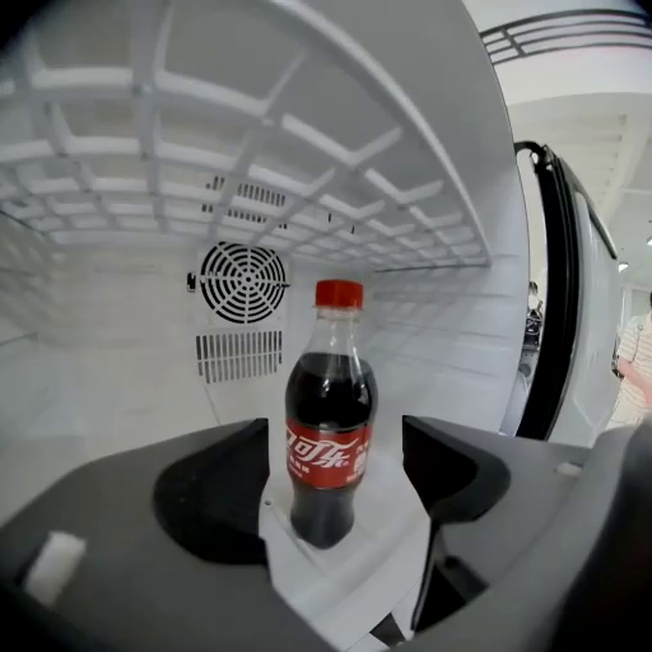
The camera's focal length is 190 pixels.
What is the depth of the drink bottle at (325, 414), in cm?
11.0
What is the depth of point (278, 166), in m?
0.170
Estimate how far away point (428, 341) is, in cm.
21.5
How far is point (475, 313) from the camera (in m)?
0.176
